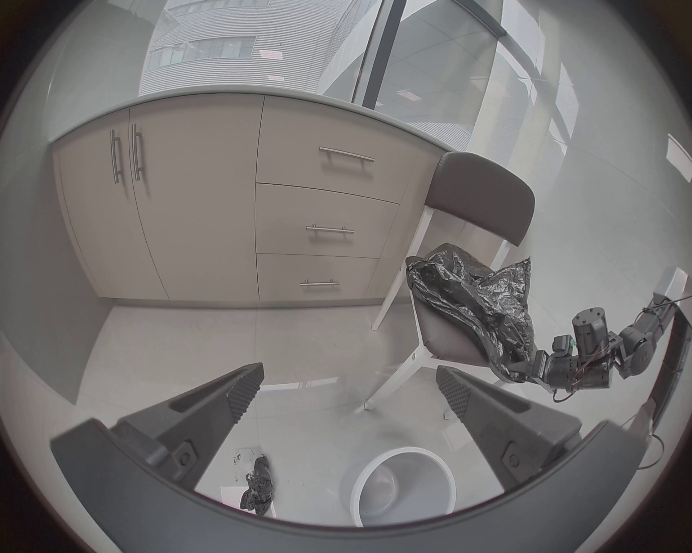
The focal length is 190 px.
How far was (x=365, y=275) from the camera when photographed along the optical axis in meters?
0.77

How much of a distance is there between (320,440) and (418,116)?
5.010ft

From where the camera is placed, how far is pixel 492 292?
1.363 feet

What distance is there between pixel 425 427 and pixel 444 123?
156.3 cm

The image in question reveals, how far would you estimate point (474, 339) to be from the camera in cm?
31.0

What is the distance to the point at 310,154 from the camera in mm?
421

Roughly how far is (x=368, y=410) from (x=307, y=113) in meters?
0.90

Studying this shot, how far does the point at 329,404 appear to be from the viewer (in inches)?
21.76

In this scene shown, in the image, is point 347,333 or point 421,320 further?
point 347,333

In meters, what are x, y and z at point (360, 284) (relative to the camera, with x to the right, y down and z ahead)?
(0.058, 0.031, 0.793)

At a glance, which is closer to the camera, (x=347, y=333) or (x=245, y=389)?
(x=245, y=389)

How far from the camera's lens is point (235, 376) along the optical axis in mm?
72

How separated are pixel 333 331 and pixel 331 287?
0.20m

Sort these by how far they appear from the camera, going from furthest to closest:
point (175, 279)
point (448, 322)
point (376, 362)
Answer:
point (376, 362), point (175, 279), point (448, 322)

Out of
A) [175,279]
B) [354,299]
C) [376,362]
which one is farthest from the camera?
[354,299]

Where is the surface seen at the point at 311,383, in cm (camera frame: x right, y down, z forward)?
(-12.5, 37.8, 59.9)

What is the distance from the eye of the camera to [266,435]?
16.70 inches

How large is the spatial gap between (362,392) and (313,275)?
0.47 meters

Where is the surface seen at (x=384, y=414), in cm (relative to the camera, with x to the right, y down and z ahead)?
(13.3, 48.8, 56.0)

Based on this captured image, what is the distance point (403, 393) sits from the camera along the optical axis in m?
0.64

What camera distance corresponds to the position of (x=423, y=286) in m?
0.38

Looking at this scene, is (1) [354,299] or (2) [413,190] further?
(1) [354,299]

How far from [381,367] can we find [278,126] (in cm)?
86.9
